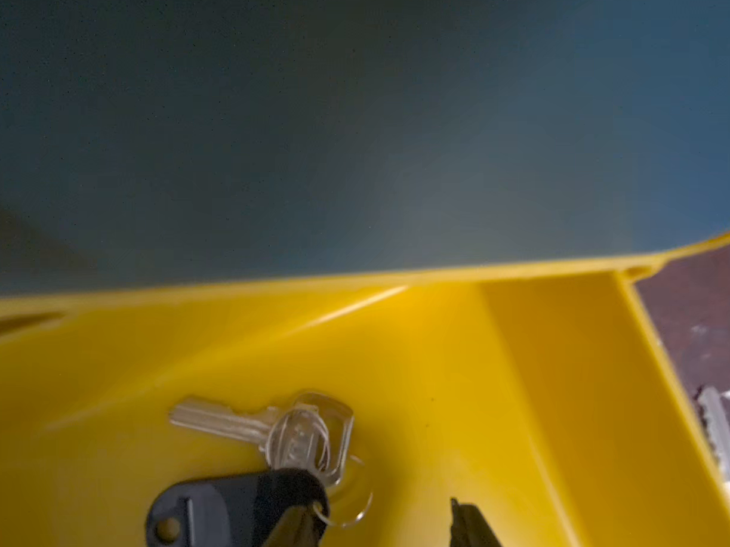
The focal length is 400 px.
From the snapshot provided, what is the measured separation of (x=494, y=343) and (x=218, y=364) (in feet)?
0.295

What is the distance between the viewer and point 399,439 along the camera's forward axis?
12.2 centimetres

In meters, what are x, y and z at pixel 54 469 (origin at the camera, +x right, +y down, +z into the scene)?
(-0.088, 0.053, 0.115)

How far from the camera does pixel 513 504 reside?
119 mm

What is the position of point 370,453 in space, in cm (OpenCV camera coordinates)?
(0.2, 5.2, 12.0)

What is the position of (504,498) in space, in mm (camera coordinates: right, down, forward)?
(43, 65, 119)

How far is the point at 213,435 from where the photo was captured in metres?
0.119

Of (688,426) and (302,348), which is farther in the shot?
(302,348)

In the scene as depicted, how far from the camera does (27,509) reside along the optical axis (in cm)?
11.2

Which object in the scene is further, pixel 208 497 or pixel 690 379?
pixel 690 379

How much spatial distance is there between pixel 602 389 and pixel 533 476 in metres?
0.043

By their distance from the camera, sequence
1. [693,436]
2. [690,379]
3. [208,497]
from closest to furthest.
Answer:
[693,436]
[208,497]
[690,379]

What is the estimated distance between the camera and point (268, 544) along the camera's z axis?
78 millimetres

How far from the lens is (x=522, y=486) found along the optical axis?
0.395 feet

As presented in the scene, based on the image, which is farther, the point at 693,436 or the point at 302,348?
the point at 302,348

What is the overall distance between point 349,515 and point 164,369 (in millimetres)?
69

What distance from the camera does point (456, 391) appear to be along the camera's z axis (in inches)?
5.03

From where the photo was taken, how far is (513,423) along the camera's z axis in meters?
0.126

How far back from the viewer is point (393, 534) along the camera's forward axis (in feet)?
0.375

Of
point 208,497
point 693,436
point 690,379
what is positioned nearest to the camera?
point 693,436

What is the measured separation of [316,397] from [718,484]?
98mm

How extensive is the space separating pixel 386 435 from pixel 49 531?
0.096 meters

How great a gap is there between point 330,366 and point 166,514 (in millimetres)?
59
